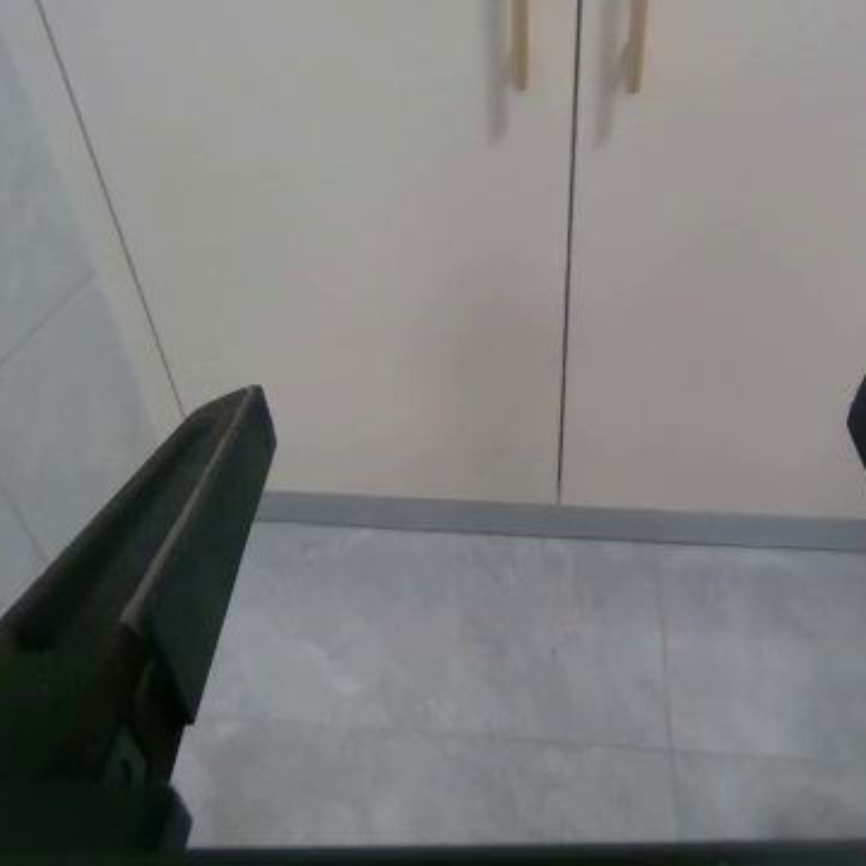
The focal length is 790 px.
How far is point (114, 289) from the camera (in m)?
0.737
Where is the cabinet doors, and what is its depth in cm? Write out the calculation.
Pixel: (559, 217)
Edge pixels: (128, 251), (566, 251)
Size in the image = 566 - 128 = 438 px
Physical size: about 39.5 cm
Depth = focal length * physical size / size in the image = 790 * 39.5 / 438 = 71.2 cm
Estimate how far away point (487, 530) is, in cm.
100.3
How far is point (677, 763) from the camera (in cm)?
78.8
